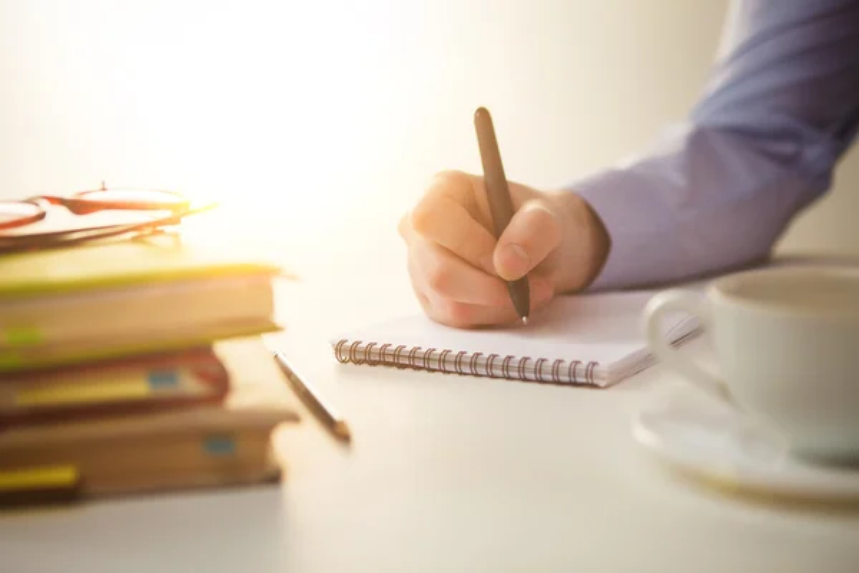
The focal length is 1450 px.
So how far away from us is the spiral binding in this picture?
80.2 cm
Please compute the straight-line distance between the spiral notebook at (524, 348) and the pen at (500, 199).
11.5 cm
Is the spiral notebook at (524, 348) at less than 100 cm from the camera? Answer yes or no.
yes
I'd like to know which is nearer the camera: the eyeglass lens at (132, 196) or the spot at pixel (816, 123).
the eyeglass lens at (132, 196)
